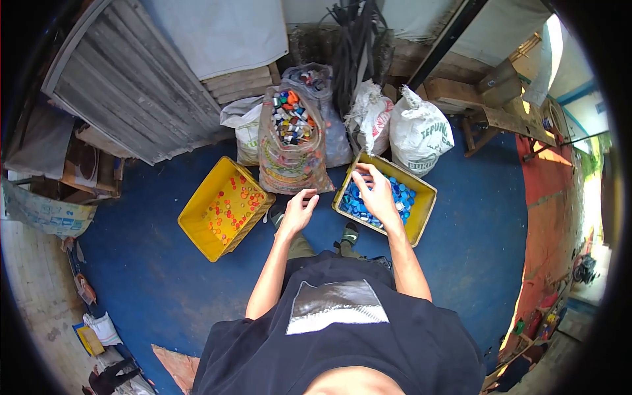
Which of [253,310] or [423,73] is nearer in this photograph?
[253,310]

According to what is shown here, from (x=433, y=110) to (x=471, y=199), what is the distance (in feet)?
3.67

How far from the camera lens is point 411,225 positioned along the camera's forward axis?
51.69 inches

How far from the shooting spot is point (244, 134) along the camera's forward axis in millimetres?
1153

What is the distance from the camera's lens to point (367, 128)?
1.00 m

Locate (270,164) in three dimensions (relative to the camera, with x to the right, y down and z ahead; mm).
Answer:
(-196, -174, 1010)

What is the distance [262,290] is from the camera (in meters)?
0.43

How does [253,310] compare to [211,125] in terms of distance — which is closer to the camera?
[253,310]

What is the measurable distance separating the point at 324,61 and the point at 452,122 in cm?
143.8

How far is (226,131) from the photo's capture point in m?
1.45

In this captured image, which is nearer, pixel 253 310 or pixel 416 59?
pixel 253 310

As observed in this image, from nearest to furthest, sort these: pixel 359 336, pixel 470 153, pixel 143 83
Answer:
pixel 359 336 < pixel 143 83 < pixel 470 153

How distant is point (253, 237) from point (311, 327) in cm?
137.0

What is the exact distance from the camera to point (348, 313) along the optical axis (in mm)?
258

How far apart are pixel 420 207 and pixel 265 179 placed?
1.09m

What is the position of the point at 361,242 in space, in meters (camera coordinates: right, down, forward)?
(0.385, 0.324, 1.429)

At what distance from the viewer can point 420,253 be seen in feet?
4.65

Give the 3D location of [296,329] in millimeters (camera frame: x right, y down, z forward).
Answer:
(-18, 188, 245)

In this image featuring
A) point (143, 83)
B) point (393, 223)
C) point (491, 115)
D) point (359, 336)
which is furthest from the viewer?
point (491, 115)

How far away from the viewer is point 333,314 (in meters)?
0.26

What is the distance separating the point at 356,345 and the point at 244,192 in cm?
145.1

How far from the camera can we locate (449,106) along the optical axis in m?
1.38

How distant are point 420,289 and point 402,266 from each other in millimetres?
73
